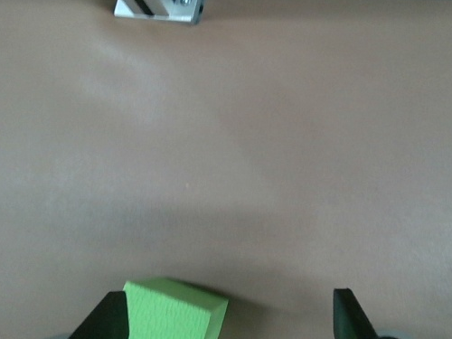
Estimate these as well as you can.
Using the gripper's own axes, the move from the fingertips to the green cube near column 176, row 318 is 1.4 in to the left, 1.6 in down and 1.9 in forward.
